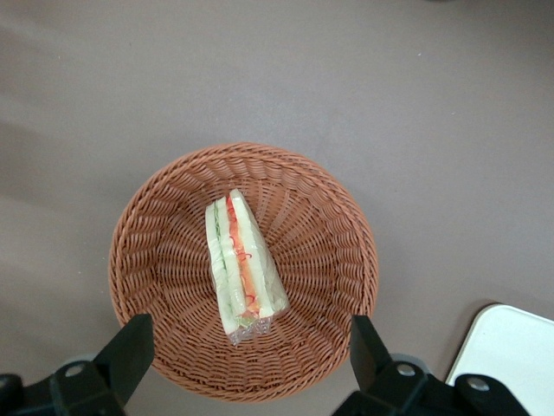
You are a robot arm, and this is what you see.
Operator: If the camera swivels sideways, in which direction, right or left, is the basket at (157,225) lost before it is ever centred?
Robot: right
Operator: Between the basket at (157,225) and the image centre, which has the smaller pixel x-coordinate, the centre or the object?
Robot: the object
